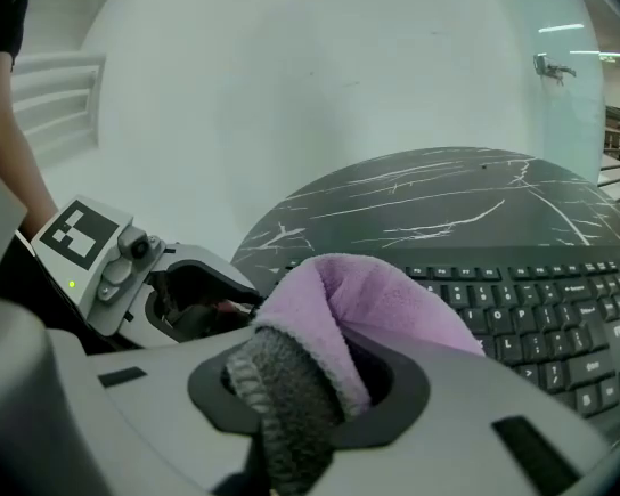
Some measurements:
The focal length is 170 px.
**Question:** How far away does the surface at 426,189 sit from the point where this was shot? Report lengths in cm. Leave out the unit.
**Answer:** 26.6

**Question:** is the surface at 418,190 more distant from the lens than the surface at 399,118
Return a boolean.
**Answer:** False

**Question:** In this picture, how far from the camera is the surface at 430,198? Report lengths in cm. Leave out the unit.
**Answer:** 24.1

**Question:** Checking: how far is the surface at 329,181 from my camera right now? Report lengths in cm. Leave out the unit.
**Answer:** 48.5

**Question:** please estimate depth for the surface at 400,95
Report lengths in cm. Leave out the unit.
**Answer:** 41.6

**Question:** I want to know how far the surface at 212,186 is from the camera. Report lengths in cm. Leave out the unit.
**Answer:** 71.8

